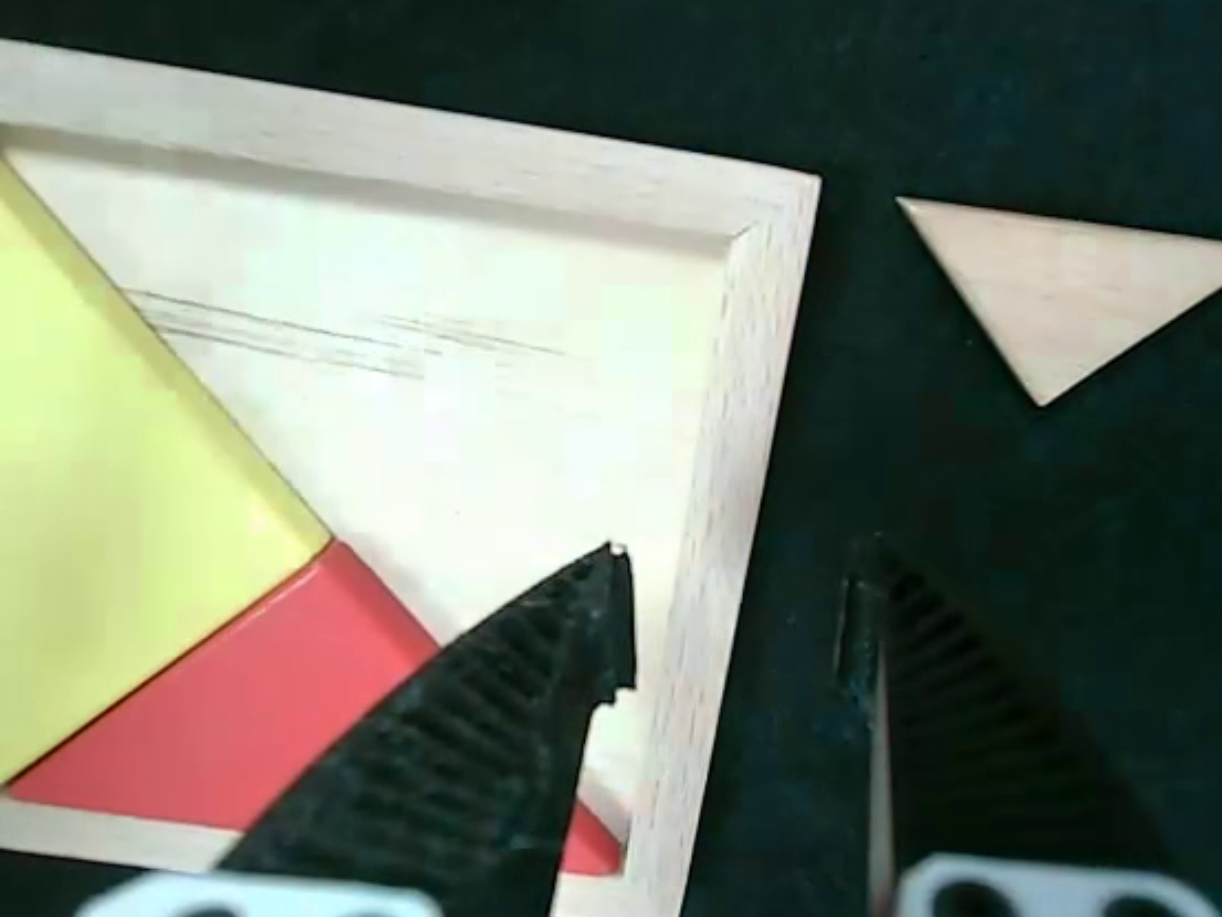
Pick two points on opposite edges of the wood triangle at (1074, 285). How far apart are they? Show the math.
Physical size ≈ 2.3 cm
Opposite edges: (1059, 397), (1084, 222)
Size in pixels = √((1084 − 1059)² + (397 − 222)²) = 177 px
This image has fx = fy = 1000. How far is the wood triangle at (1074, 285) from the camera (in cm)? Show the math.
Distance = focal length × physical size / size in pixels = 1000 × 2.3 / 177 = 13.0 cm
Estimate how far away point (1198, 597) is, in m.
0.153
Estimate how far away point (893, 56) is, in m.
0.130
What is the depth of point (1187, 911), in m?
0.074
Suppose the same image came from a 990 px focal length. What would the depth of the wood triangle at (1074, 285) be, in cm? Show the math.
Distance = focal length × physical size / size in pixels = 990 × 2.3 / 177 = 12.9 cm
